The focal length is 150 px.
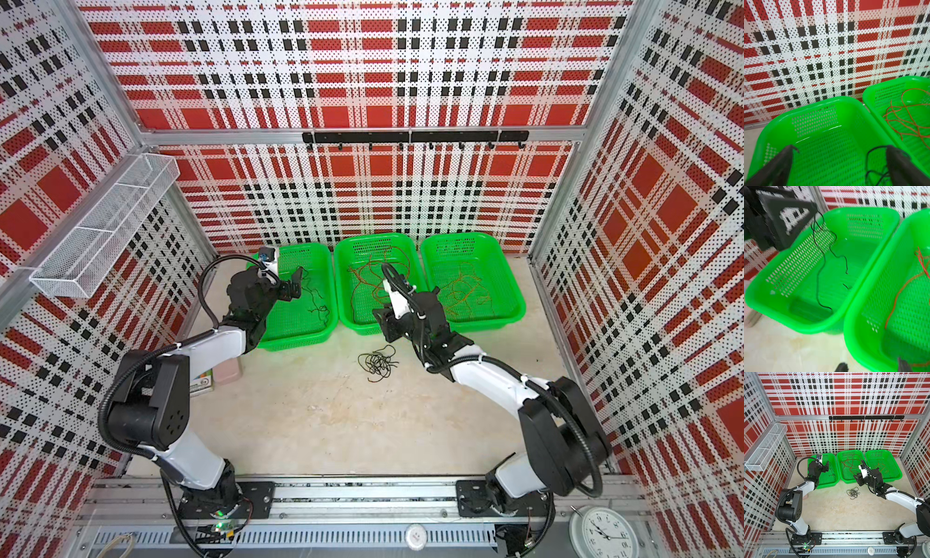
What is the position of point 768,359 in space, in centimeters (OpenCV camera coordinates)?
(-14.3, 16.5, 37.3)

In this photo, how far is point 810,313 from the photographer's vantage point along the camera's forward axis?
409mm

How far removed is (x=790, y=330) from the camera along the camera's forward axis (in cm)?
40.1

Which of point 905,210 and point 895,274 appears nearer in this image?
point 895,274

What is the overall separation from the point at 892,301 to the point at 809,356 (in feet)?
0.676

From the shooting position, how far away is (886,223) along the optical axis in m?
0.432

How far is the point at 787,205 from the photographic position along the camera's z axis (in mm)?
239

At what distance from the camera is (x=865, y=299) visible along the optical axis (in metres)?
0.258

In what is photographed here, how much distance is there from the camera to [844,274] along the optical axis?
1.489ft

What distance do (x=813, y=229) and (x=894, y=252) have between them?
0.280m

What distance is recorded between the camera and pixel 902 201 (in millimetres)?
471

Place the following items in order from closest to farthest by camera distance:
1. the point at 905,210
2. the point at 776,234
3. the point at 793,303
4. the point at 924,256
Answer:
the point at 776,234
the point at 924,256
the point at 793,303
the point at 905,210

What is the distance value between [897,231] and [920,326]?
0.204 meters

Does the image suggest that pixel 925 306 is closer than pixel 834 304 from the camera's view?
Yes

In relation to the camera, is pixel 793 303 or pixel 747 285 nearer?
pixel 793 303

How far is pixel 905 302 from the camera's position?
0.314m

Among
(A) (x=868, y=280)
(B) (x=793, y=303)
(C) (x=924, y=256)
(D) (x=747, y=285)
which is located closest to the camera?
(A) (x=868, y=280)

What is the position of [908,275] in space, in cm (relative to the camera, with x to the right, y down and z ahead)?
(17.9, -0.8, 35.6)

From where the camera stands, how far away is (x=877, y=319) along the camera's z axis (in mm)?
287

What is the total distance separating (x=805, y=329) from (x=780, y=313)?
0.232 feet

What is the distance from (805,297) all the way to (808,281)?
0.180ft

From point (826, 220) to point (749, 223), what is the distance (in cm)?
32.5

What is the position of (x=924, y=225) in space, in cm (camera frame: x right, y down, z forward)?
(22.3, -12.8, 36.2)
